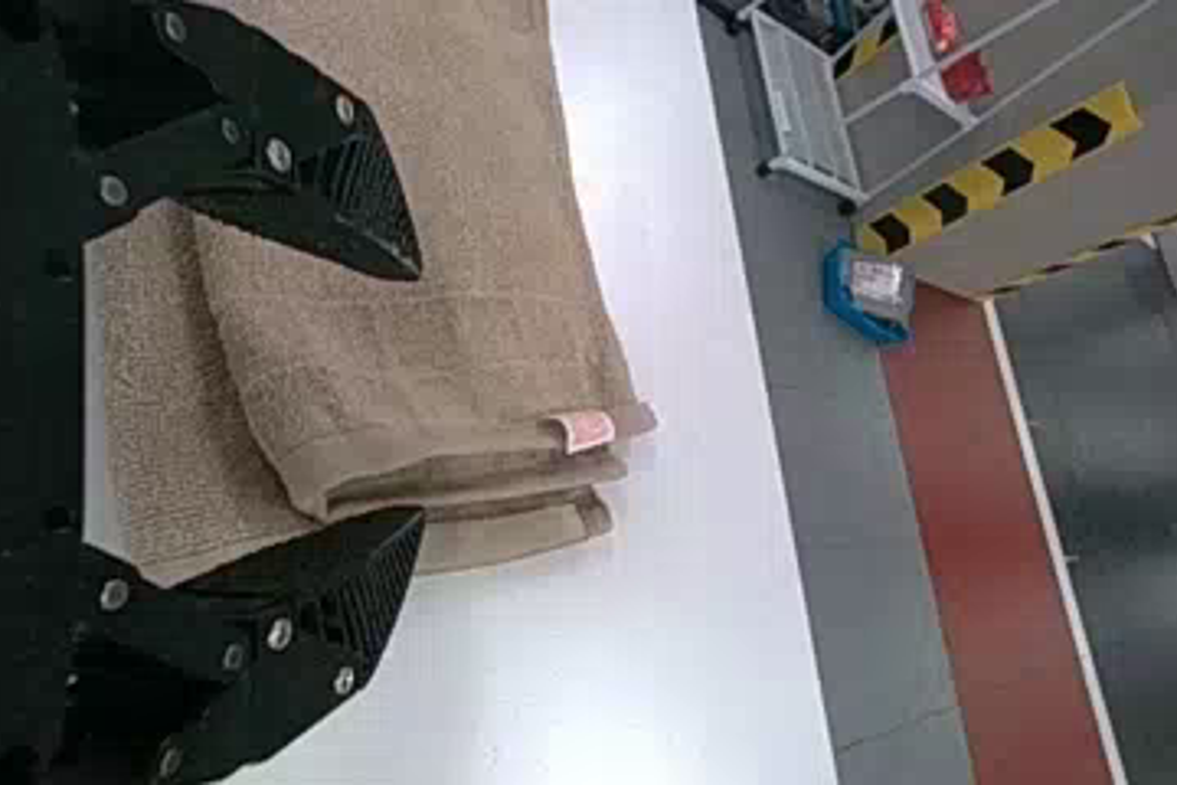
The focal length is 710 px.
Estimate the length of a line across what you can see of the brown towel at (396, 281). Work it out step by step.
True size: about 19.3 cm
Edges: (107, 295), (594, 272)
Apparent size = sqrt((594 - 107)^2 + (295 - 272)^2) = 488 px
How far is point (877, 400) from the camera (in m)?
2.06
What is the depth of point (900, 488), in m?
1.99
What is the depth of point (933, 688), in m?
1.80
